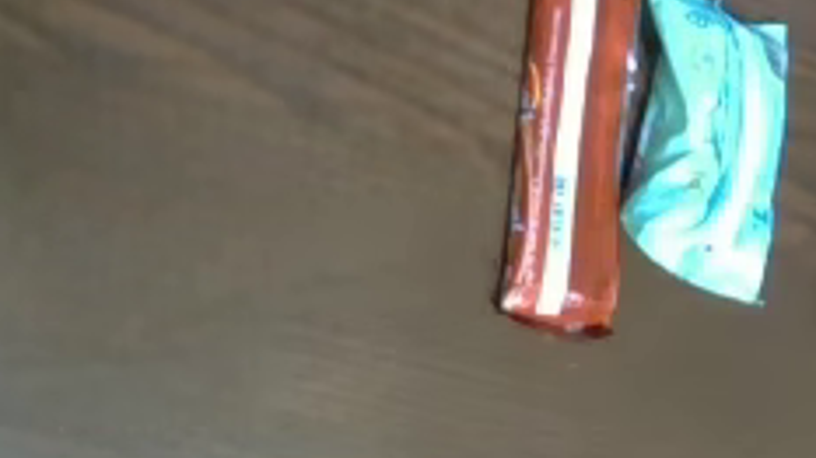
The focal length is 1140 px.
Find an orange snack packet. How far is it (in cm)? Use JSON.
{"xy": [558, 274], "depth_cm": 44.3}
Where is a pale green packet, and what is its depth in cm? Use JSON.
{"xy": [709, 145], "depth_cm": 44.7}
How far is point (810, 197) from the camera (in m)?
0.500
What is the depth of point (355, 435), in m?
0.432
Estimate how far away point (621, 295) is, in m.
0.469
